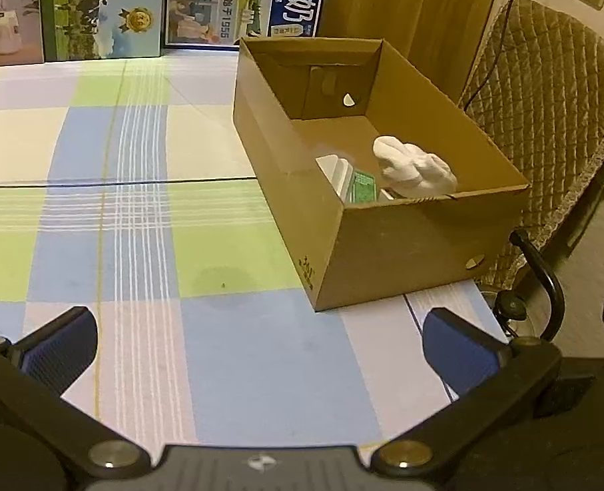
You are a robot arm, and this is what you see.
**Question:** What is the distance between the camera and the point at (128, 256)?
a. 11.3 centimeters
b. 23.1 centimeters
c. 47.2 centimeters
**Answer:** c

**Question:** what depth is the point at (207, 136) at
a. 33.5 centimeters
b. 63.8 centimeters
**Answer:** b

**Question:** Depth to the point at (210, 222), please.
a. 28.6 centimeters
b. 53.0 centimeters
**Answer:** b

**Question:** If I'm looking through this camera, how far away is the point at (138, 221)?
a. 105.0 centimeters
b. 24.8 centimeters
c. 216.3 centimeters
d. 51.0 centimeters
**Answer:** d

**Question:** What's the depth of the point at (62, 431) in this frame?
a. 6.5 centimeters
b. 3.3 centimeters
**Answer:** a

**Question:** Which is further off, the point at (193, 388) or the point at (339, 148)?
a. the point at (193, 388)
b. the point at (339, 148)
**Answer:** b

